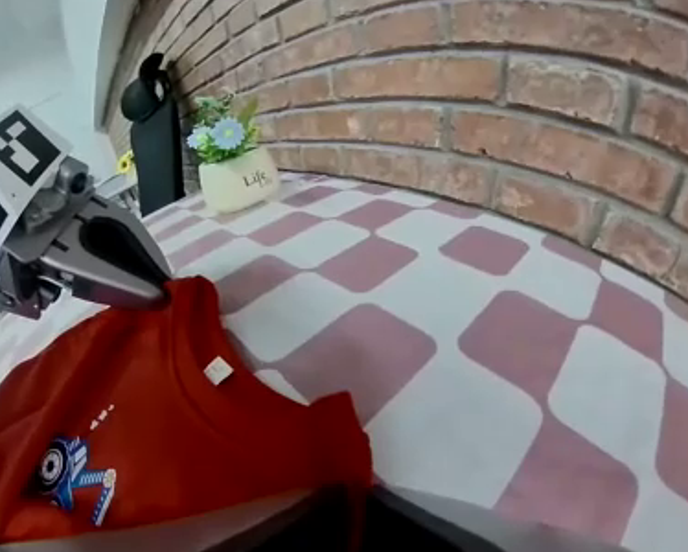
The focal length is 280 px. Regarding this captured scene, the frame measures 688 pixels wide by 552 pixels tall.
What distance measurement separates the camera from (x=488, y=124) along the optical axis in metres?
0.276

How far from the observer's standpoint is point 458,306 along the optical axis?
19.1cm

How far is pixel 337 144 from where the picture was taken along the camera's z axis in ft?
1.497

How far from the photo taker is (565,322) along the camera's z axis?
16.4cm

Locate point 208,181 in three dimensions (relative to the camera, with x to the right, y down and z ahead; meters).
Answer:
(-0.206, -0.153, 0.417)

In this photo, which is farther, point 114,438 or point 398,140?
point 398,140

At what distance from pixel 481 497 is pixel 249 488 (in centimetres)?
11.1

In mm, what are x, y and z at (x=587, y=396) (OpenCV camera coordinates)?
(141, 61, 116)

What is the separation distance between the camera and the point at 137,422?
13.5 centimetres

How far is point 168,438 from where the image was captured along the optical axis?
0.413 ft

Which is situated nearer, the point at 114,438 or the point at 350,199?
the point at 114,438

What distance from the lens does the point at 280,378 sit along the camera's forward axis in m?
0.159

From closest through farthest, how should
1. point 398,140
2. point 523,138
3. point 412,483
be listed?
1. point 412,483
2. point 523,138
3. point 398,140

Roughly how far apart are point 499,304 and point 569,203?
162 millimetres

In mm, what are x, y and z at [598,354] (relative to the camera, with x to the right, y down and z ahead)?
(169, 41, 137)

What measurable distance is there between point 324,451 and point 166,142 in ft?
3.027

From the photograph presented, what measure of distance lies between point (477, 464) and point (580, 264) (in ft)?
0.752

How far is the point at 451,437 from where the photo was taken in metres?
0.113

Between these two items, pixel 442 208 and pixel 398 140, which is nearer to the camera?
pixel 442 208

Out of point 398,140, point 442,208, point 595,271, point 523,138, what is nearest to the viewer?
point 595,271

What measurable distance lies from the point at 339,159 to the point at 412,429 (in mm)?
445

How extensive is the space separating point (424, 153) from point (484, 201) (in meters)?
0.099

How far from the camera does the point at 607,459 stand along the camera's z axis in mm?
84
